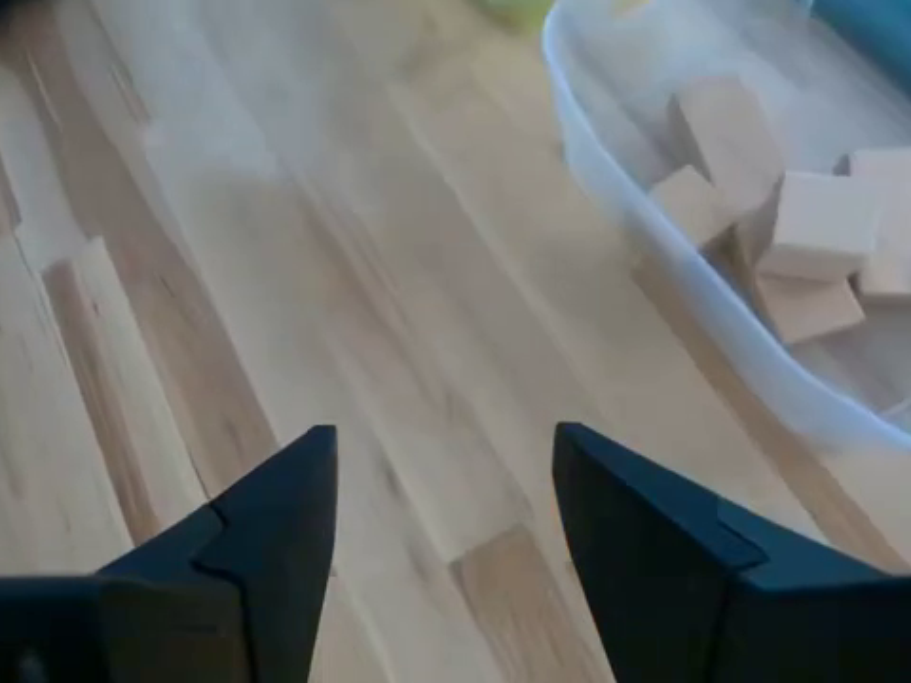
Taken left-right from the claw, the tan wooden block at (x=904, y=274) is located 0.18 m to the right.
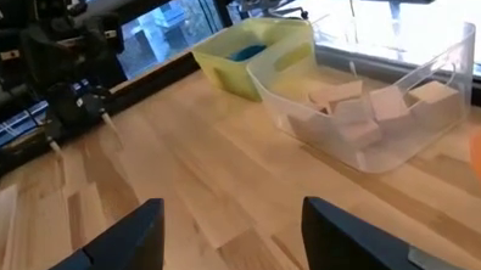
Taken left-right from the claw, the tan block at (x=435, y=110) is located 0.19 m to the right.
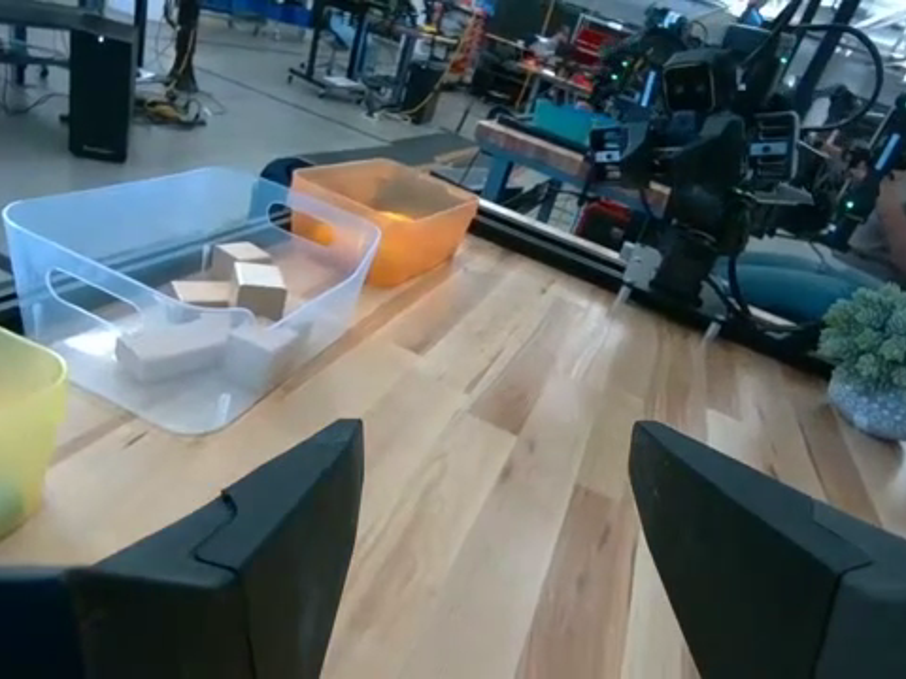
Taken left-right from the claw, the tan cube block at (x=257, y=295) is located 0.13 m to the left.
